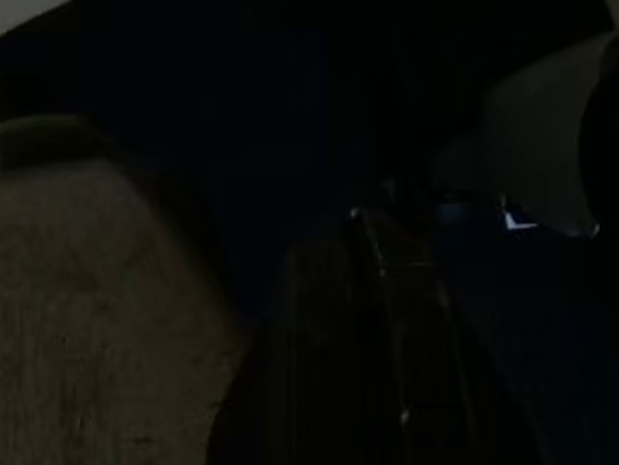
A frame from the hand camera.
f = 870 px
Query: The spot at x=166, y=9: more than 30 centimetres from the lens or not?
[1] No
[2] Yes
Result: 2
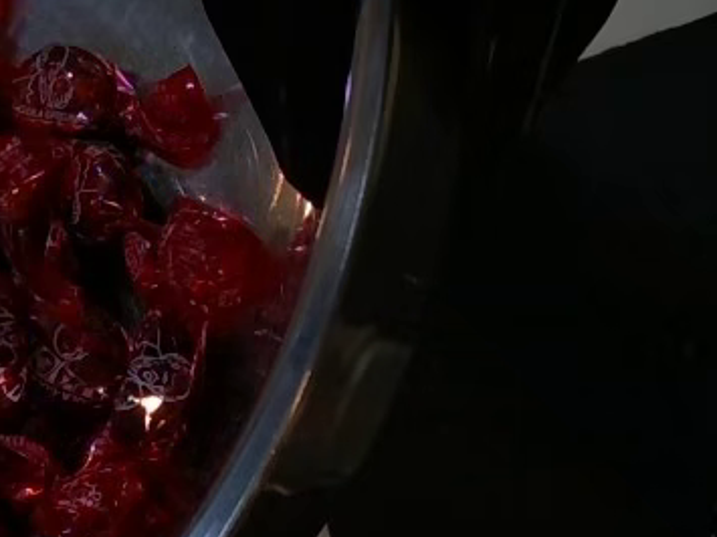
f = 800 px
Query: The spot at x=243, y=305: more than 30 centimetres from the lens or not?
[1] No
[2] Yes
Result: 1
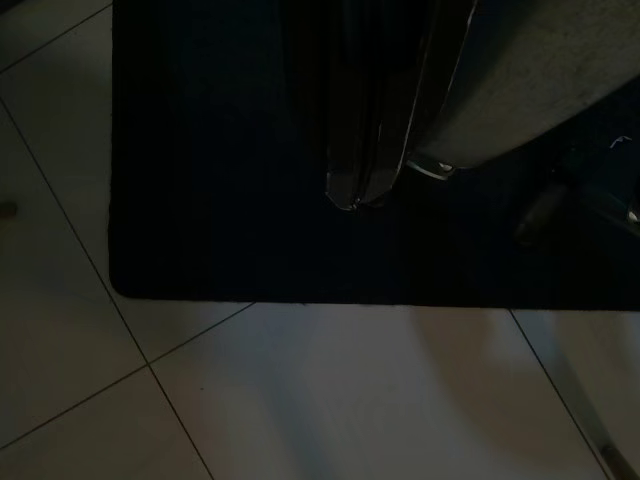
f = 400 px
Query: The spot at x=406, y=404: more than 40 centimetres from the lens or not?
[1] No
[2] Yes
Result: 2
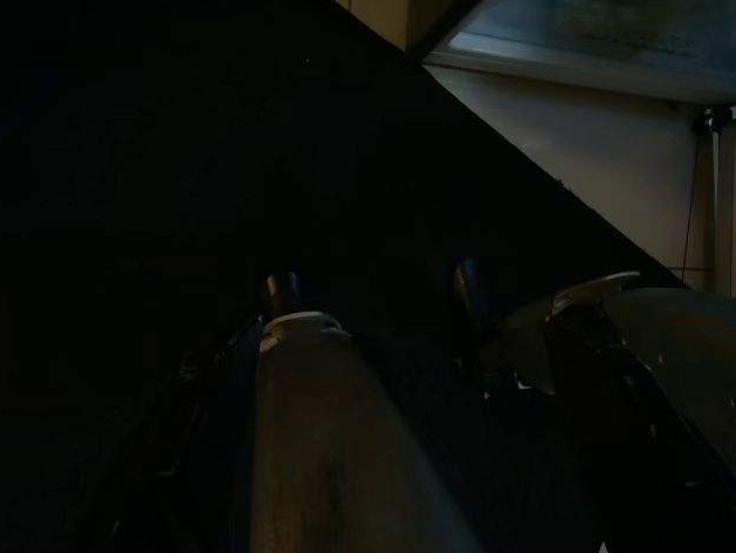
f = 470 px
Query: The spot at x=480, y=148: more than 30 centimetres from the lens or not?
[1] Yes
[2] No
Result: 1
